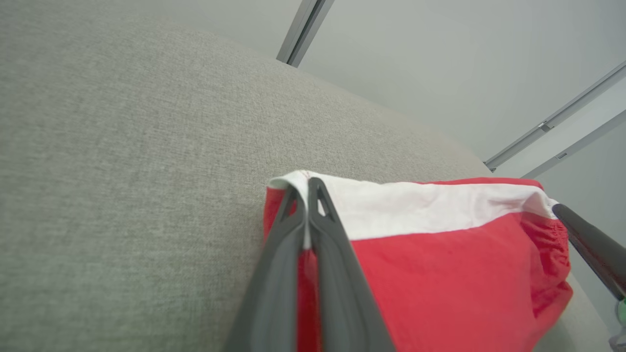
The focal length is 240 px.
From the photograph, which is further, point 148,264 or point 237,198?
point 237,198

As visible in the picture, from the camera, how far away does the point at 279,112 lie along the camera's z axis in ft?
0.69

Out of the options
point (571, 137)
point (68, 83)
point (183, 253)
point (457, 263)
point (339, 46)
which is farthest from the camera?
point (571, 137)

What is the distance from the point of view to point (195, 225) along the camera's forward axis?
4.44 inches

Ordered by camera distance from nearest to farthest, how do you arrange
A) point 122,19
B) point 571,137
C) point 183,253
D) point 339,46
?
point 183,253, point 122,19, point 339,46, point 571,137

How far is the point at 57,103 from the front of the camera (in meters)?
0.11

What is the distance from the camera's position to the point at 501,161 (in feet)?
3.54

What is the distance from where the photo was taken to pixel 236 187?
13.7 cm

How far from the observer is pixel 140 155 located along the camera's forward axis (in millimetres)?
120

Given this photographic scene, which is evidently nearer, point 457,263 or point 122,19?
point 457,263

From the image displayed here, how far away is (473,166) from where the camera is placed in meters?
0.43

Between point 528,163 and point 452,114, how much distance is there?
484mm

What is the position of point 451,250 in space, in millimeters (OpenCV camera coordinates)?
(95, 58, 164)

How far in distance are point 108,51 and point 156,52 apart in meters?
0.03

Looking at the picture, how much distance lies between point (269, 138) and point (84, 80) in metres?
0.11

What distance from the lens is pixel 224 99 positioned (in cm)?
18.3

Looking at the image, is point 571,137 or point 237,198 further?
point 571,137

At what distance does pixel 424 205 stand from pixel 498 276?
7.0 cm

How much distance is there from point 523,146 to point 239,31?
1.21m

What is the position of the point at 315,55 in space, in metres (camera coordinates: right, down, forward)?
(0.004, -0.286, 0.609)

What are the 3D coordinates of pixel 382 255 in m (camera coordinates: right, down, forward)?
(0.040, 0.051, 0.138)

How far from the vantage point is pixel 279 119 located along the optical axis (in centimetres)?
20.3

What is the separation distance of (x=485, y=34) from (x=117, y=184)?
0.86m
